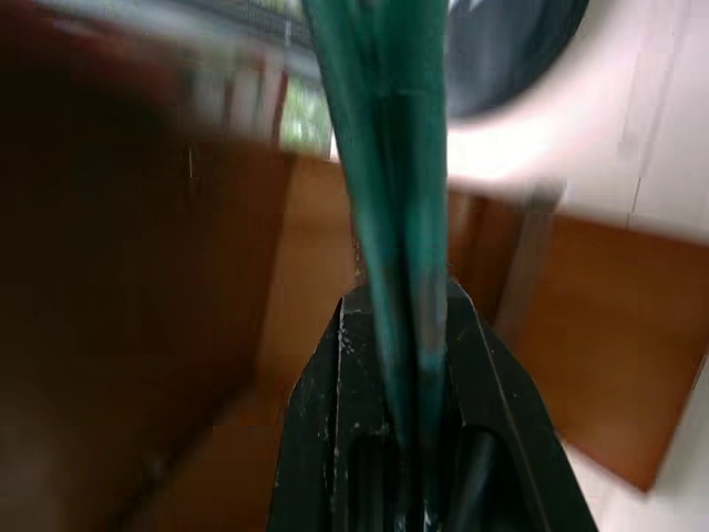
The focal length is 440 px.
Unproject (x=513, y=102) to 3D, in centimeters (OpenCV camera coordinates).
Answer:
(13.1, -13.7, 36.0)

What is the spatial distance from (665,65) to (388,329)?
0.31 meters

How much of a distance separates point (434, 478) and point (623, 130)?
0.31m

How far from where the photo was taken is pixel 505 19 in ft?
1.09

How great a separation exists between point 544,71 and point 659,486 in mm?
291

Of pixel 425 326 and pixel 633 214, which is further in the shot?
pixel 633 214

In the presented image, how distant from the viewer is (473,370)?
0.06 m

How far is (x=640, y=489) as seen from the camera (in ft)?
0.83

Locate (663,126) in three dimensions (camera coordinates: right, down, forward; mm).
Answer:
(193, -89, 271)

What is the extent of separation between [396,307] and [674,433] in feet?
0.85

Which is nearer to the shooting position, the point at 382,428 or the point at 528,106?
the point at 382,428

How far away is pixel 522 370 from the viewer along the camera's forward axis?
0.07 meters

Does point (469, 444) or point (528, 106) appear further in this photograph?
point (528, 106)

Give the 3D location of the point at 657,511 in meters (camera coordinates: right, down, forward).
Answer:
(0.175, 0.142, 0.250)

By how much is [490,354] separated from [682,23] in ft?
1.00

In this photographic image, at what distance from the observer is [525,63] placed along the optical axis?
335mm

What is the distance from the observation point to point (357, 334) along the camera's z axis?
0.07 m

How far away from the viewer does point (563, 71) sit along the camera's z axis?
0.33m

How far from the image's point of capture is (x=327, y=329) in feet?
0.25

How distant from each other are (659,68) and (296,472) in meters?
0.33

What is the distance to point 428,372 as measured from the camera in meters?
0.06
